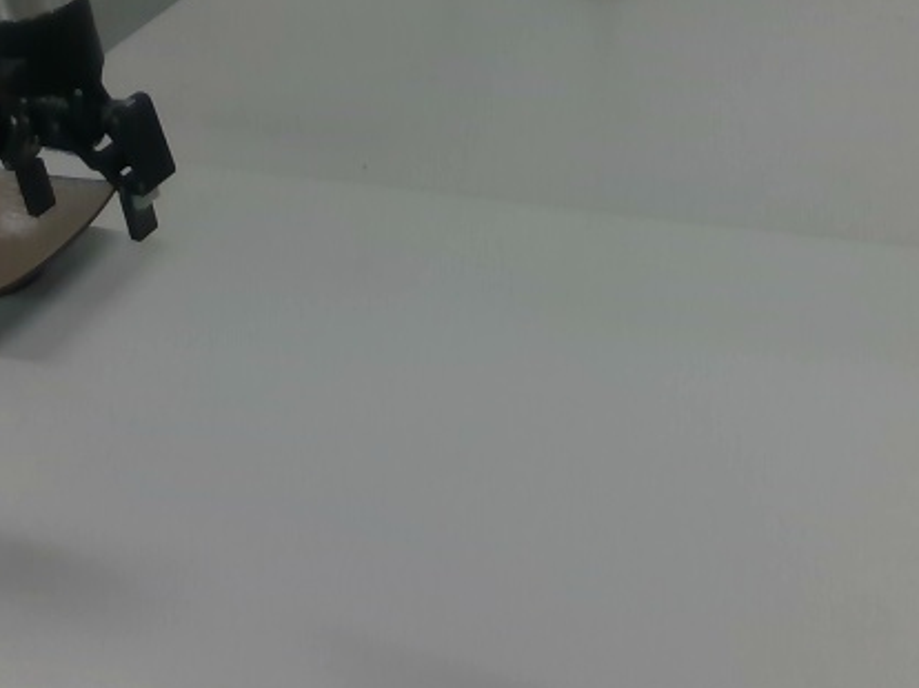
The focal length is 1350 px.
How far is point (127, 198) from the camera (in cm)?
88.3
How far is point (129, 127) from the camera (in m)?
0.84
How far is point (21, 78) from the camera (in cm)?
82.7
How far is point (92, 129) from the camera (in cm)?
86.1
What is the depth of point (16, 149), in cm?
89.9
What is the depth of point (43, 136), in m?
0.89
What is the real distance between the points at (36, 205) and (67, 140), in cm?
9.4
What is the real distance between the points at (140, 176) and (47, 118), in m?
0.08
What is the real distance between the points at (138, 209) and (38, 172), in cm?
9.8
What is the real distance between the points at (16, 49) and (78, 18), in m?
0.04
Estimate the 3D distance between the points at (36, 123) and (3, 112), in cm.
5.3
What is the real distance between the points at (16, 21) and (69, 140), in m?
0.09
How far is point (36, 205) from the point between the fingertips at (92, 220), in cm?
4.4
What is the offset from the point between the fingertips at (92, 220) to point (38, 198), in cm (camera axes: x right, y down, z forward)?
-4.0, -1.6, 1.2
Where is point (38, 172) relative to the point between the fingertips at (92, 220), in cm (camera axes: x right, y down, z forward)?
-3.9, -3.4, 0.7
